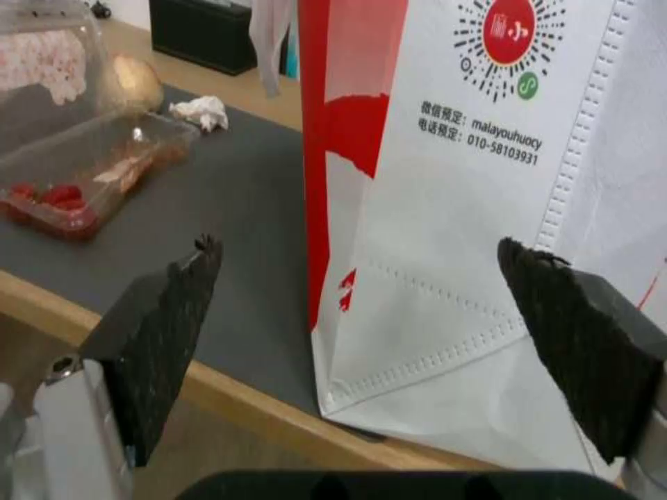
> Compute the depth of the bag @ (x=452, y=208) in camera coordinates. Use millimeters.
~172 millimeters
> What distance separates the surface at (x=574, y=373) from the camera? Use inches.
~3.5 inches
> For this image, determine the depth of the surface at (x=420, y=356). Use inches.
~7.9 inches
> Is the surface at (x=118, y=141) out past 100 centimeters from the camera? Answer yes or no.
no
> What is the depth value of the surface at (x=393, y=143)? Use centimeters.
~17.1 centimeters
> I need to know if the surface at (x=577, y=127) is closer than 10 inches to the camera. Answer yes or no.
yes
